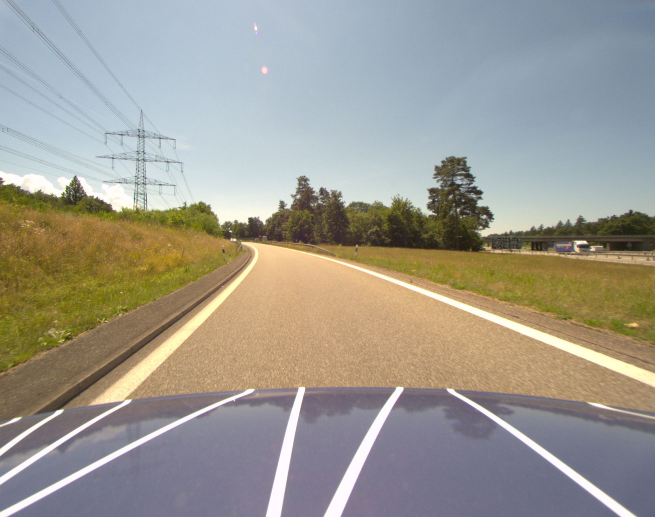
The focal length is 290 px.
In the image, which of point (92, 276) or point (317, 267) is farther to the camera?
point (317, 267)

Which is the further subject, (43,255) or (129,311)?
(43,255)

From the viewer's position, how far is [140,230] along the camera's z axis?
17004 millimetres

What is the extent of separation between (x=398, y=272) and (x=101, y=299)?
35.1 feet

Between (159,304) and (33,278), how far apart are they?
3.54 meters

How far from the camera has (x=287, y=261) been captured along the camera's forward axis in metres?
20.6

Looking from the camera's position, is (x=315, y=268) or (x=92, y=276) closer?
(x=92, y=276)

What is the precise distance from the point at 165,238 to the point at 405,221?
43.6m

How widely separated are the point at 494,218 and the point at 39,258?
7240cm

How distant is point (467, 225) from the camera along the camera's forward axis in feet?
190

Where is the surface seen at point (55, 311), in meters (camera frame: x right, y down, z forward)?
(-6.01, 1.18, 5.97)

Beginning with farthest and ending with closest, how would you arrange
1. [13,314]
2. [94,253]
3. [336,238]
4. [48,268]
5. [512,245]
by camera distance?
1. [512,245]
2. [336,238]
3. [94,253]
4. [48,268]
5. [13,314]

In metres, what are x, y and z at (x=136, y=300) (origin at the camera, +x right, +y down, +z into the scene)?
(-4.68, 1.04, 6.77)

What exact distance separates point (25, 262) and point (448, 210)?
202ft

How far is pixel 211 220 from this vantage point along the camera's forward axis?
193ft

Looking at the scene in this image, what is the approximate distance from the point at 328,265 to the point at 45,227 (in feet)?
41.0

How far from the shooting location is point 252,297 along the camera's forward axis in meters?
8.25

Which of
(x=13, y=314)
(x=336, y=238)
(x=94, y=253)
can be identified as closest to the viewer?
(x=13, y=314)

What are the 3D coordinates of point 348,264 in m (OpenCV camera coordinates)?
(1.13, 0.34, 16.41)

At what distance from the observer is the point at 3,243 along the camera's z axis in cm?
687

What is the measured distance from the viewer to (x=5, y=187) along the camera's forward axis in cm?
7112

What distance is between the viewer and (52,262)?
25.7ft

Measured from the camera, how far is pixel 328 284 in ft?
33.1
